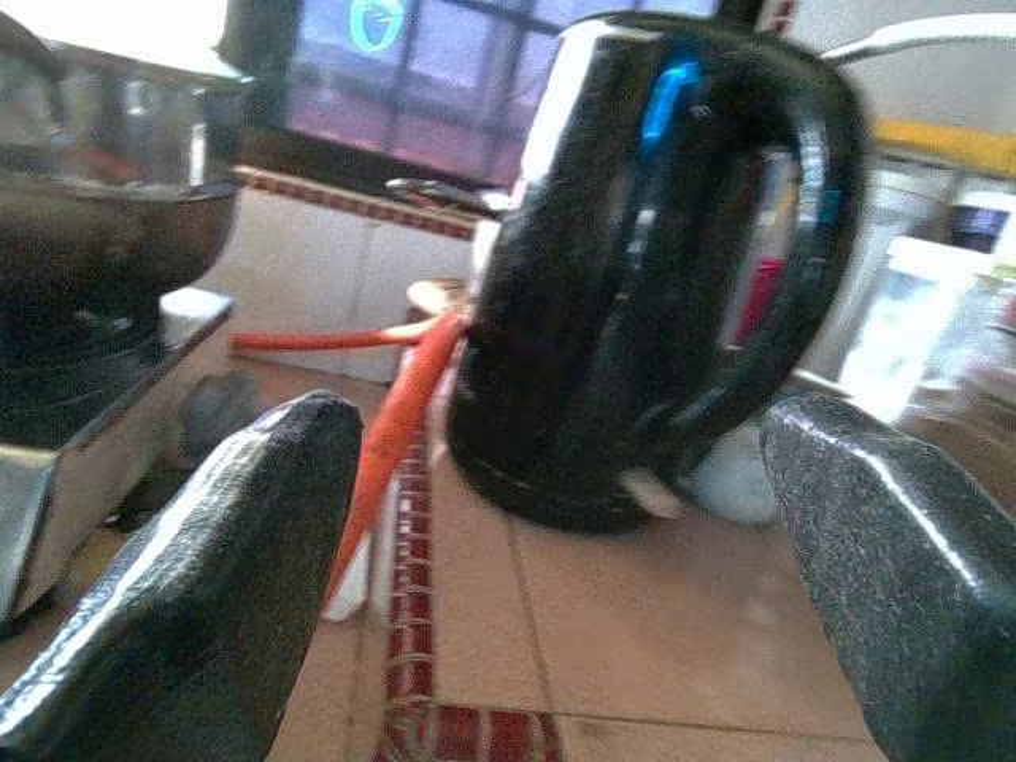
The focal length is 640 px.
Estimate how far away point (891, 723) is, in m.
0.069
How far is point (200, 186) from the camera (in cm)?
38.6
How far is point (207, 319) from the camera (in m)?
0.519
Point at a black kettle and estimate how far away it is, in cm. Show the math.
Location: (594, 237)
Opposite edges: (500, 231), (815, 330)
Apparent size = √((815 - 500)² + (330 - 231)²) = 330 px
Physical size ≈ 16.9 cm
Distance = focal length · physical size / apparent size = 640 · 16.9 / 330 = 32.8 cm
